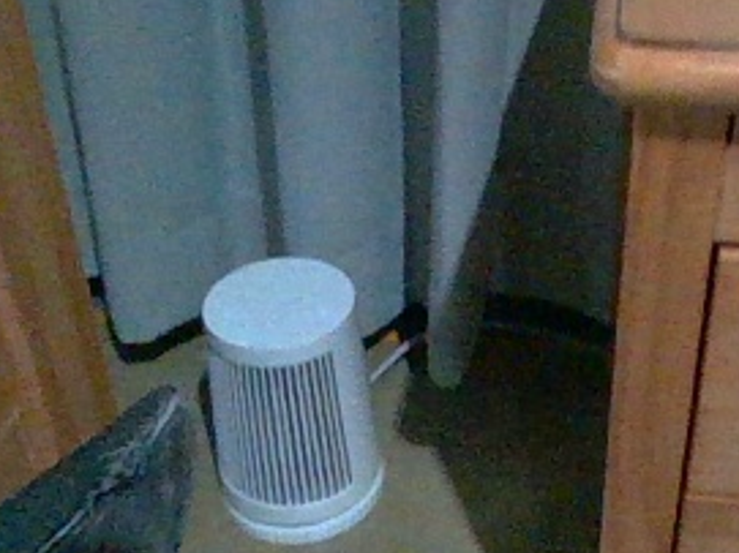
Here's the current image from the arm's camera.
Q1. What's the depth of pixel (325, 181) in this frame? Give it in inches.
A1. 33.8

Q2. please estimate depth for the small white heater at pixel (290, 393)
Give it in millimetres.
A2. 797

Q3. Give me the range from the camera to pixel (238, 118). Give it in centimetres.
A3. 91.5

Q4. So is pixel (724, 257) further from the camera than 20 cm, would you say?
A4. yes

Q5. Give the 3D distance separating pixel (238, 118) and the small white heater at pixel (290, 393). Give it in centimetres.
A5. 24.9

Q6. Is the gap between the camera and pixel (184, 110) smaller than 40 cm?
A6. no

